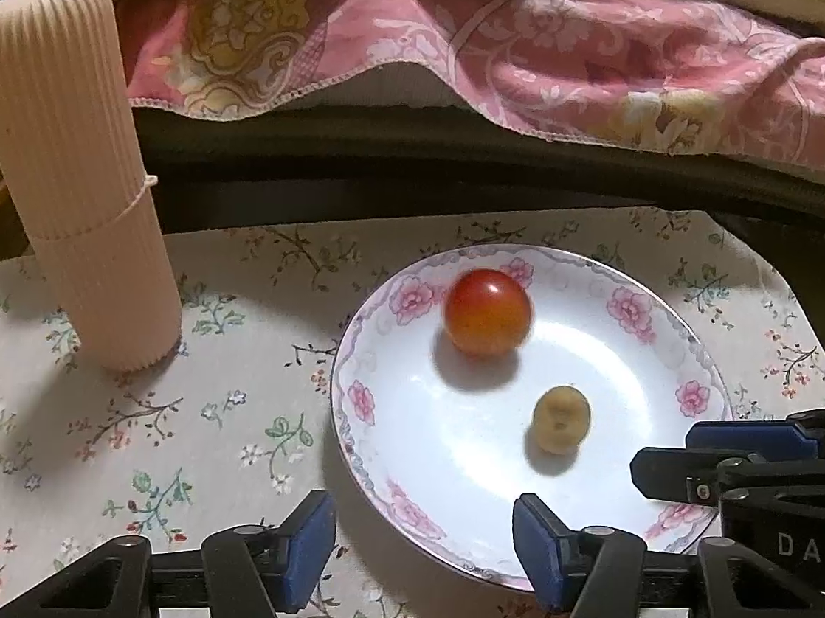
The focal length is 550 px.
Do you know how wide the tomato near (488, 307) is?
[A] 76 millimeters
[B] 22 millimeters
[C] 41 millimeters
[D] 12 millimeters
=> C
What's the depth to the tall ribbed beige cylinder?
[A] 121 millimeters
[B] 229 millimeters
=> A
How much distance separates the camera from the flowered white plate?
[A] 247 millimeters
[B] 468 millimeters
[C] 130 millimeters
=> A
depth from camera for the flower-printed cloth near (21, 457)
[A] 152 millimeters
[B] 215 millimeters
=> B
